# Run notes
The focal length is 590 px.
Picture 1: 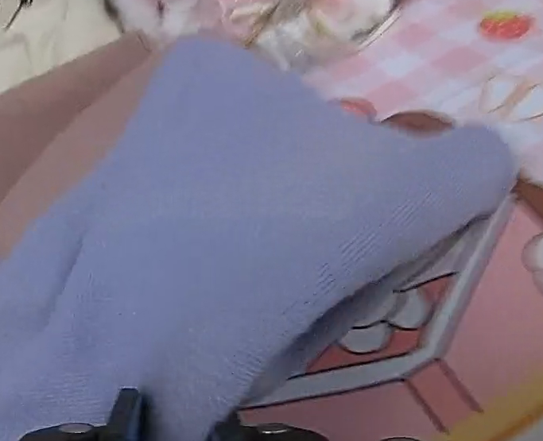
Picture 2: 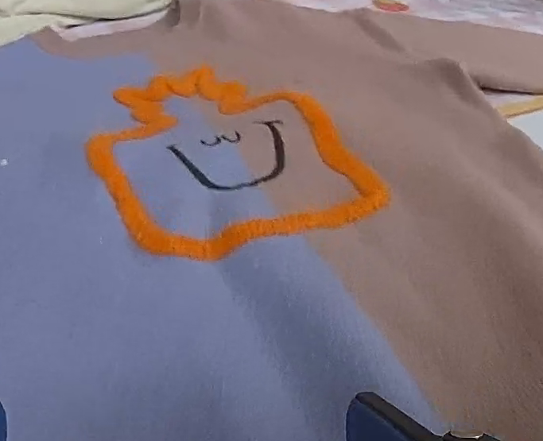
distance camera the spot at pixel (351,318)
Approx. 235mm
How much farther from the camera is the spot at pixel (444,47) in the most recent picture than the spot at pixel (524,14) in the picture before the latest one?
107mm
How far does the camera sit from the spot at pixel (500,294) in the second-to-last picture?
Approx. 215mm
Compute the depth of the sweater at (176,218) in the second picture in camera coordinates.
Approx. 276mm
